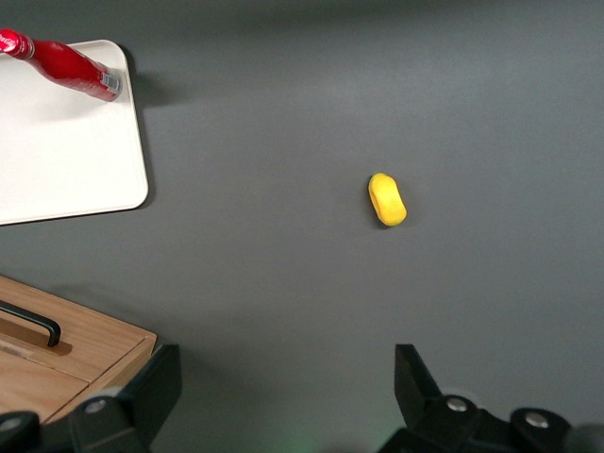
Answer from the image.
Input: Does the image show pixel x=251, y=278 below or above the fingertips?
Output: above
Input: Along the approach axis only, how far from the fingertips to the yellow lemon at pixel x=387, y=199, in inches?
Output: 15.8 in
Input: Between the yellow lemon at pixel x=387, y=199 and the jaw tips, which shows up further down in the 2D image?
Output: the jaw tips
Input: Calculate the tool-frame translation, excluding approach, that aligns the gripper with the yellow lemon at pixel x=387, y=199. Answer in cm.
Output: right 12.9 cm, then up 4.4 cm
